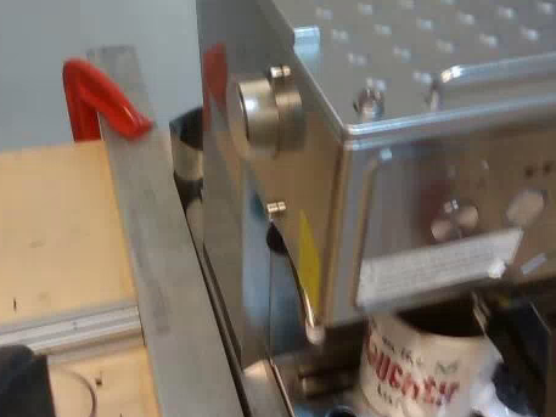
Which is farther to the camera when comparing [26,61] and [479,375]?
[26,61]

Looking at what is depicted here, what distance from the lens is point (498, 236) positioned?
293 mm

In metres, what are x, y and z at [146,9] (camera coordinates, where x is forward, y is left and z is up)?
(0.985, 0.173, 0.263)

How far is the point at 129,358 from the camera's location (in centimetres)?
54.9

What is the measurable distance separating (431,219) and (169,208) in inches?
14.29

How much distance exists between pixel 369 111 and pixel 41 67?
822mm

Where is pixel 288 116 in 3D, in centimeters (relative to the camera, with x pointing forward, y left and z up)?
(28.8, -0.4, 3.6)

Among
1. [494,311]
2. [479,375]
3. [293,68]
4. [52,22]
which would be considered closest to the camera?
[293,68]

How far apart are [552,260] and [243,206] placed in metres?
0.167

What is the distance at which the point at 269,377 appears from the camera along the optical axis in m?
0.482

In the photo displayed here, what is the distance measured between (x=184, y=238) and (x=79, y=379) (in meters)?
0.131

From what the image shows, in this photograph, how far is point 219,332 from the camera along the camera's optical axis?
0.515 m

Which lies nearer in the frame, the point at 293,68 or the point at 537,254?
the point at 293,68

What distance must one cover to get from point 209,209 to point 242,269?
9.1cm

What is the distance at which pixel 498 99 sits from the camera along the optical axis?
0.251 metres

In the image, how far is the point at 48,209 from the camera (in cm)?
66.3

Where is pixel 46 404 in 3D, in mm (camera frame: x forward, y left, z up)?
(117, 37, -31)

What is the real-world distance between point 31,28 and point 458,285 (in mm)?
791

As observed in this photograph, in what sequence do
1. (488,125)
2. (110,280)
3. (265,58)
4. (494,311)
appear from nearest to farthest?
(488,125), (265,58), (494,311), (110,280)

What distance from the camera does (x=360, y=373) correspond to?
1.555 ft

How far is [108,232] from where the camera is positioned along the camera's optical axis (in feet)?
2.116

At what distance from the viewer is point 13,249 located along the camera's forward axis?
0.626 meters

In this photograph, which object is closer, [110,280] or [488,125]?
[488,125]
